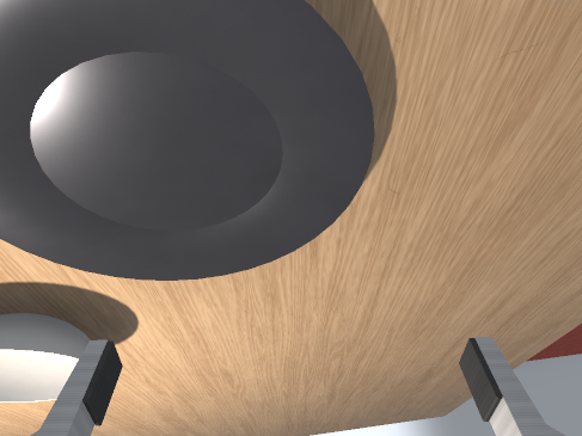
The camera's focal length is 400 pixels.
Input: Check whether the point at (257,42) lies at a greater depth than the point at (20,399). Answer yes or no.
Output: No.
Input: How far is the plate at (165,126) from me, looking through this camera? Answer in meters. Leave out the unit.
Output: 0.197
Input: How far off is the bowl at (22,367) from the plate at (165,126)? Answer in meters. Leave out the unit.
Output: 0.331
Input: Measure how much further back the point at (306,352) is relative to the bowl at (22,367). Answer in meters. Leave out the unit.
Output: 0.131
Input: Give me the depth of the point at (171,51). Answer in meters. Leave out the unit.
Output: 0.167
